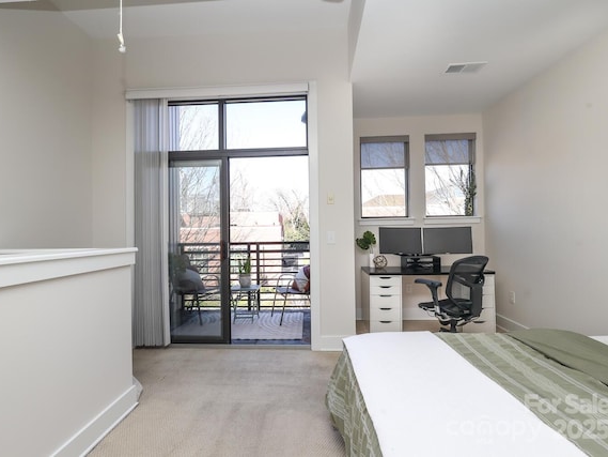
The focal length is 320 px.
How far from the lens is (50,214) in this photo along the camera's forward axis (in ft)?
8.66

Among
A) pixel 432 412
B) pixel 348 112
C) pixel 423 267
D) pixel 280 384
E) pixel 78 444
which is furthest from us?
pixel 423 267

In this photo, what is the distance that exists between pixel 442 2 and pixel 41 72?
312cm

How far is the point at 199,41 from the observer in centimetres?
322

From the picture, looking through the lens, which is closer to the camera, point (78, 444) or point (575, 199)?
point (78, 444)

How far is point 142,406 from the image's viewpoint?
2.07 meters

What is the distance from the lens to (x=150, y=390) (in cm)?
230

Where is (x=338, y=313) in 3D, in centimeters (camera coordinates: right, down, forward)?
(33, 83, 315)

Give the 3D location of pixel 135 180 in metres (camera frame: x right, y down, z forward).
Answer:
(-1.76, -0.50, 3.23)

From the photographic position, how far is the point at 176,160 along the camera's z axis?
10.9ft

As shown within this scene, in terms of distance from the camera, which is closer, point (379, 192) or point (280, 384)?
point (280, 384)

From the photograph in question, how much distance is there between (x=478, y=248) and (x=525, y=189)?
1074mm

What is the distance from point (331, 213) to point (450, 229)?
1.76m

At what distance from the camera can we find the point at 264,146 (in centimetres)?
331

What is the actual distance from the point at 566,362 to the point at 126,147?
3730 millimetres

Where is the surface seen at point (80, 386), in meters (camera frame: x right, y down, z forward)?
(-1.17, 0.83, 1.62)

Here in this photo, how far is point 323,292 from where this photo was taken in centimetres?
314

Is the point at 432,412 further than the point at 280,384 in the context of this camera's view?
No

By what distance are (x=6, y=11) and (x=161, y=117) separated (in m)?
1.28

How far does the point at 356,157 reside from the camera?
421 cm

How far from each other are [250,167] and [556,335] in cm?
298

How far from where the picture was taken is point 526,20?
2266 millimetres

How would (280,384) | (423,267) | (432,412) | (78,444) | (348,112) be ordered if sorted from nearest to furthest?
(432,412), (78,444), (280,384), (348,112), (423,267)
